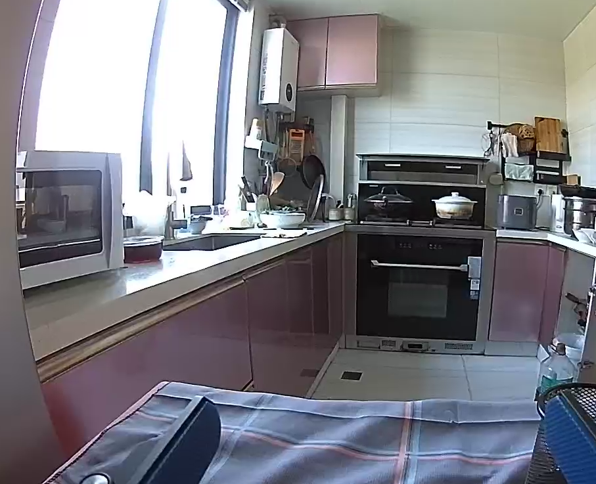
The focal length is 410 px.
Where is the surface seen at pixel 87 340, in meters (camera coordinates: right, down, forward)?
(-0.326, 0.136, 0.542)

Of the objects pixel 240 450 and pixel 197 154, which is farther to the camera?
pixel 197 154

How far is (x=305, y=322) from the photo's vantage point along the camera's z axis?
1.73m

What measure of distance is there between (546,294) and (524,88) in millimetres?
1535

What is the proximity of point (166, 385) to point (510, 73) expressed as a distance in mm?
2992

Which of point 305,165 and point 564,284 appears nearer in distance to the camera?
point 564,284

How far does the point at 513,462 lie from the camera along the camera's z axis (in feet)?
0.93

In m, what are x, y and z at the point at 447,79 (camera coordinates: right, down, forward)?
(1.033, -1.215, 2.647)

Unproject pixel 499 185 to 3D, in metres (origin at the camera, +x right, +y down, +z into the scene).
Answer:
(1.372, -0.421, 2.545)

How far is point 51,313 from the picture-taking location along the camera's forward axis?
51.8 cm

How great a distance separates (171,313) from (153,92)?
51.31 inches

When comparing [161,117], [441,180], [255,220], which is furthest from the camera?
[441,180]

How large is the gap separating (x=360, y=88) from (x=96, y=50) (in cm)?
187.0

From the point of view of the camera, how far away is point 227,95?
92.13 inches

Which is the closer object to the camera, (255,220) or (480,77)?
(255,220)

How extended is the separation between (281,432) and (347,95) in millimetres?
2768

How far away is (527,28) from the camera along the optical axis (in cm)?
227.8

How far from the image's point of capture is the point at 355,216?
2.73m

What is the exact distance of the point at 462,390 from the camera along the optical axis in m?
1.82

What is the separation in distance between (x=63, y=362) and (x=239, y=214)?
1596 millimetres

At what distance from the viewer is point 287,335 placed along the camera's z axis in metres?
1.47

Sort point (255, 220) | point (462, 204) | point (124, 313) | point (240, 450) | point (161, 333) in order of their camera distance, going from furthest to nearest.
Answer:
point (462, 204) → point (255, 220) → point (161, 333) → point (124, 313) → point (240, 450)

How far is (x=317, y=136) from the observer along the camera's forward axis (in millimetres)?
2928
